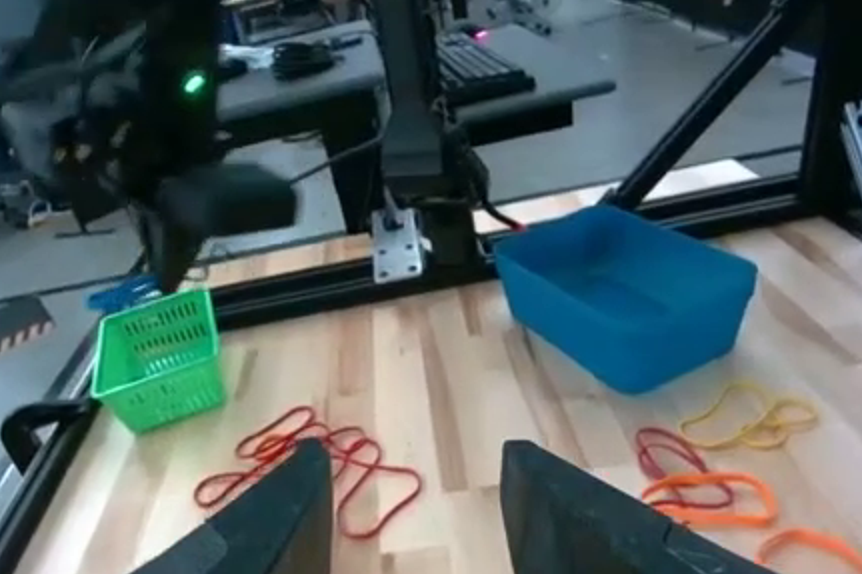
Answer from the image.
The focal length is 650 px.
From the image, the width of the blue basket located at x=631, y=295 is estimated at 8.0in.
The camera is separated from the blue basket located at x=631, y=295 by 22.9in.
The camera is separated from the green basket located at x=157, y=381 by 21.5in.
